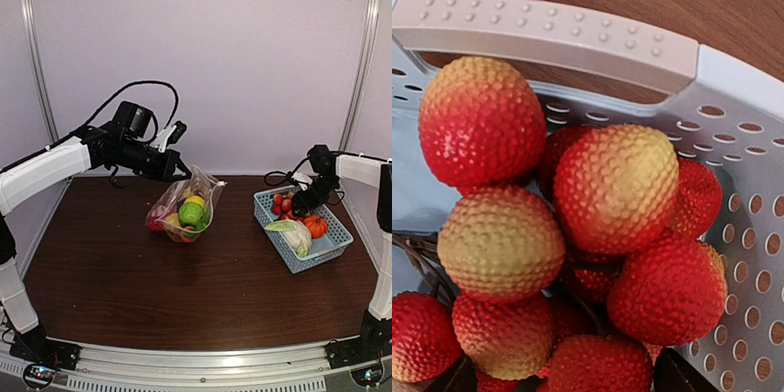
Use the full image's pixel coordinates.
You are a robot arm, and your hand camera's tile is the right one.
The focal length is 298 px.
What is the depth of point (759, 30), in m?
0.142
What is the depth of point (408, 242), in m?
0.129
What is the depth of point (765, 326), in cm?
8.6
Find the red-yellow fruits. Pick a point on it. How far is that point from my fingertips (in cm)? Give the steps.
Where the fingertips would meet: pixel (566, 367), depth ≈ 9.2 cm
Red-yellow fruits: pixel (615, 188), depth ≈ 6.8 cm
Ahead = object depth - fingertip depth = 6.8 - 9.2 = -2.4 cm
Right of the fingertips ≈ 1.1 cm
Down from the fingertips ≈ -5.9 cm
Straight-line distance = √(ahead² + right² + down²) = √((-2.4)² + 1.1² + (-5.9)²) = 6.5 cm
